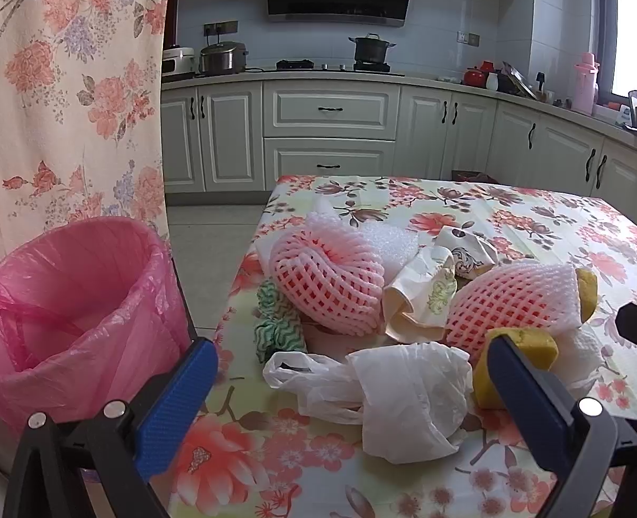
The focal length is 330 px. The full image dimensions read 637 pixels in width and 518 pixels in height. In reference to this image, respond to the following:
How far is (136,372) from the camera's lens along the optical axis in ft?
0.67

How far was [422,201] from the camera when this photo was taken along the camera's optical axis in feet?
1.71

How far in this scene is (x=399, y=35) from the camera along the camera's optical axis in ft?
5.84

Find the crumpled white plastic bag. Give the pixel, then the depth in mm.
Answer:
[397,398], 170 mm

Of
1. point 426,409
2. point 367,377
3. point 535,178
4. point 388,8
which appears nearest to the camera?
point 426,409

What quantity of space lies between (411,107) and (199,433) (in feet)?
5.83

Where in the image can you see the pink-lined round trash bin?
[64, 313]

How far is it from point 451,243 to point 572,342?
0.17m

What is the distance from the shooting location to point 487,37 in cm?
172.7

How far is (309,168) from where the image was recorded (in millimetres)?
1806

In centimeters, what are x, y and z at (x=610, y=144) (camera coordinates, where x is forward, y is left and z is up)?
(72.8, -98.9, 38.9)

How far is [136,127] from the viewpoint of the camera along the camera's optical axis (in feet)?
1.78

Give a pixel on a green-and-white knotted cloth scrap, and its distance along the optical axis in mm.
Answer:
[275,324], 247 mm

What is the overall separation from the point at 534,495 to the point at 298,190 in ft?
1.74

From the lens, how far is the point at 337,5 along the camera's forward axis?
5.320 ft

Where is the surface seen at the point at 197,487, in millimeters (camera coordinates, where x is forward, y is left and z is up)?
(165, 83, -148)

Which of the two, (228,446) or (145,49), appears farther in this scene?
(145,49)

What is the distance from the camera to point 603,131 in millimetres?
736

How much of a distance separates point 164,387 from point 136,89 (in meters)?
0.65

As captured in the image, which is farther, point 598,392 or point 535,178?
point 535,178
